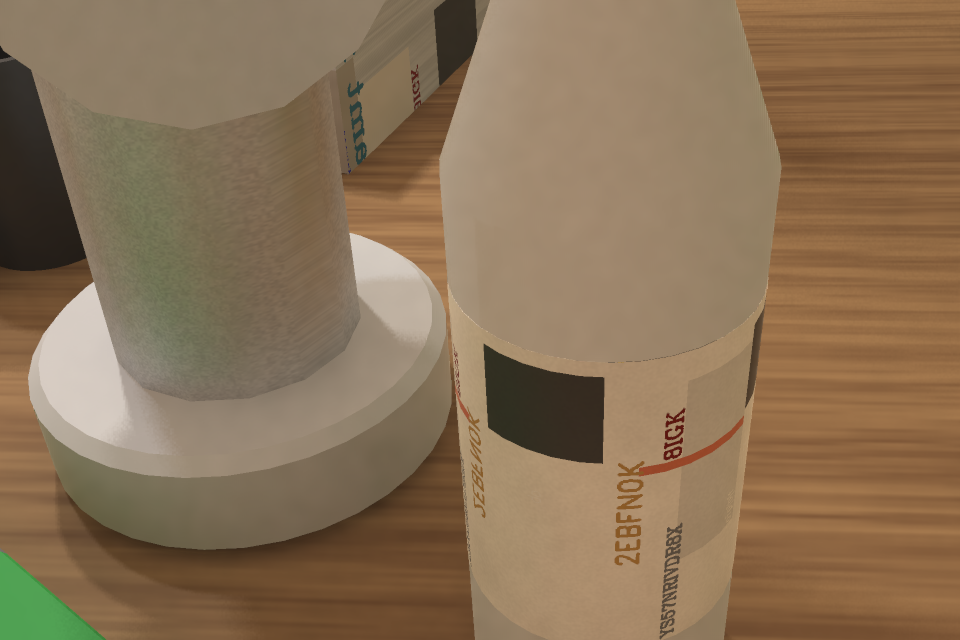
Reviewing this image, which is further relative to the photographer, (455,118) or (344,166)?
(344,166)

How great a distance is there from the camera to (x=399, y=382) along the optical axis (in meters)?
0.317

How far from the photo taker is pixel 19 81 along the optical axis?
1.273 ft

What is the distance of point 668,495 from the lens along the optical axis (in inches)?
8.25

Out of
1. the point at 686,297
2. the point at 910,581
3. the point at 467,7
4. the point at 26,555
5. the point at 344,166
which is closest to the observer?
the point at 686,297

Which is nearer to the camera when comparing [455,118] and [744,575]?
[455,118]

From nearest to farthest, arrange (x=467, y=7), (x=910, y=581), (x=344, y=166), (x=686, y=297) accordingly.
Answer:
(x=686, y=297)
(x=910, y=581)
(x=344, y=166)
(x=467, y=7)

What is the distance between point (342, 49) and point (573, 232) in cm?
10.3

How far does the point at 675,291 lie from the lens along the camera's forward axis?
7.18 inches

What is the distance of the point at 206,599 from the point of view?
11.84 inches

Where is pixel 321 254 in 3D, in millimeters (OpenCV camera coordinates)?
(-43, -18, 307)

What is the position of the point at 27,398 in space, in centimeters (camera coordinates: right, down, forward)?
(-15.0, 2.6, 37.4)

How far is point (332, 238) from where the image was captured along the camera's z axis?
12.22 inches

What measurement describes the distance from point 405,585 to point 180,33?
15.2 cm

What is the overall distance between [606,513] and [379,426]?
0.112m

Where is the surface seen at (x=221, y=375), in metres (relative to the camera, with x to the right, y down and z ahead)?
(-0.071, 0.015, 0.308)

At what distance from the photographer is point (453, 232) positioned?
0.196m

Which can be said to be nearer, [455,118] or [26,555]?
[455,118]

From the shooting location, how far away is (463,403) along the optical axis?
0.721 feet

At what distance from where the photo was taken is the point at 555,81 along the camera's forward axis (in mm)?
172

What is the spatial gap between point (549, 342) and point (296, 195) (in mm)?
123

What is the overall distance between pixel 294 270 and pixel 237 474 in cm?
5.6
